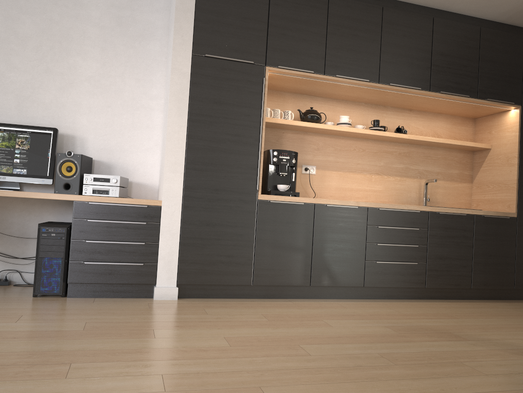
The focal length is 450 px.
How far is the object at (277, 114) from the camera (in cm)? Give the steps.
Edges: (265, 112), (293, 115)
True size: about 26.9 cm
Size in pixels = sqrt((293 - 265)^2 + (115 - 112)^2) = 28 px
Distance = focal length * true size / size in pixels = 450 * 26.9 / 28 = 432.3 cm
